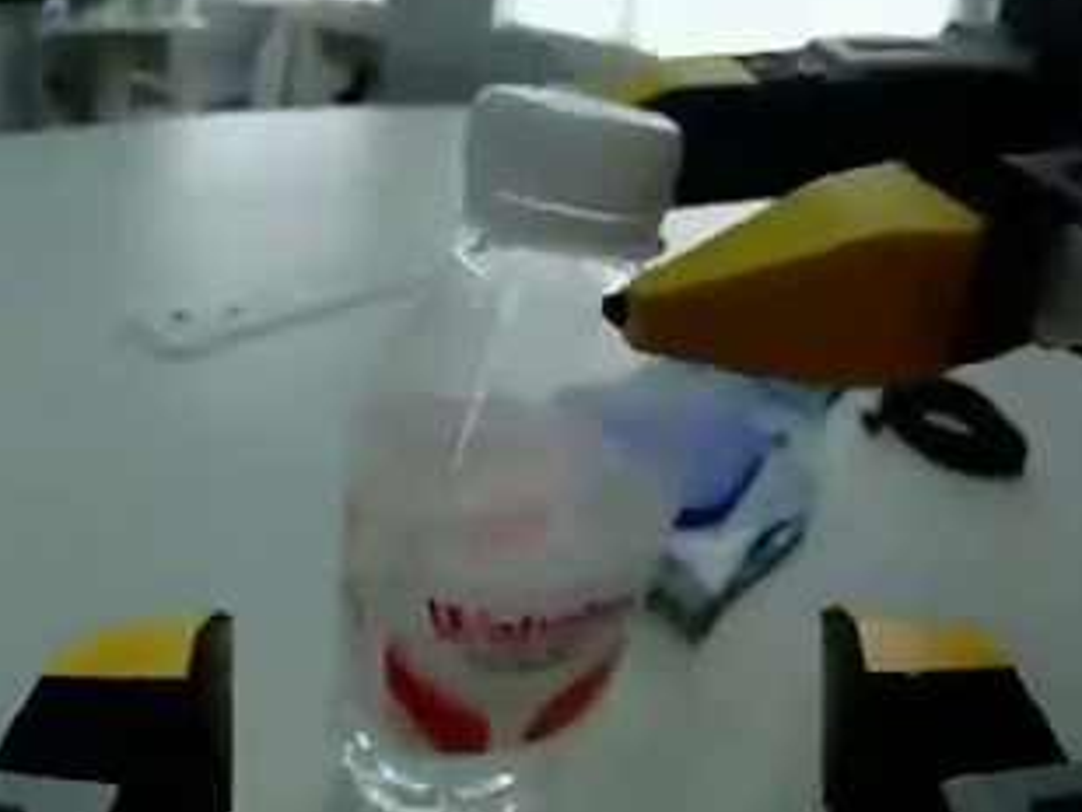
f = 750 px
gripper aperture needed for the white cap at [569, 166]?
28 mm

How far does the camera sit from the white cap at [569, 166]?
94 mm

